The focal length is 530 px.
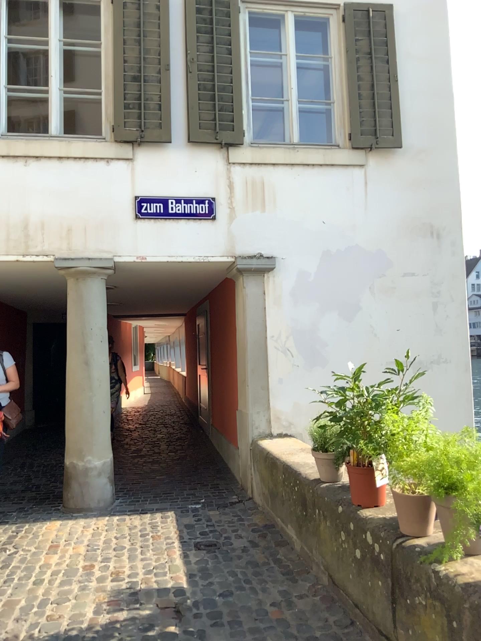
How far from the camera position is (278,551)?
3.64 meters

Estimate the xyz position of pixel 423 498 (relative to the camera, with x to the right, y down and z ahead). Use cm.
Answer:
(80, 79, 234)

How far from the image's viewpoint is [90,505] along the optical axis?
15.2ft

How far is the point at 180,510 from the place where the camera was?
4.58 metres

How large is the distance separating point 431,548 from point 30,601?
7.44 feet

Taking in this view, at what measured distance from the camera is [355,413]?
2.84 meters

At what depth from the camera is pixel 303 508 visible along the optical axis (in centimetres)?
352

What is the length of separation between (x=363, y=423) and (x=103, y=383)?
2.77 metres

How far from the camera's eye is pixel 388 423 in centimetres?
257

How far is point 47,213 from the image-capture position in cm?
479

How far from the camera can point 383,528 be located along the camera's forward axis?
2.49 meters

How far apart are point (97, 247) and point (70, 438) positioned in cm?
173

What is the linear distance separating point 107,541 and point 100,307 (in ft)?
6.58

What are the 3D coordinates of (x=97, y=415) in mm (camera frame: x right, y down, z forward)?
(-1289, 870, 4785)

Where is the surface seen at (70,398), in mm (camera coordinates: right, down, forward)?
(-1548, 718, 4820)

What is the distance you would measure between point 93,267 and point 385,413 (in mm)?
3132

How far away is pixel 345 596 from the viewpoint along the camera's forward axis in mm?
2875

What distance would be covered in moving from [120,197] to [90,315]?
3.67 ft
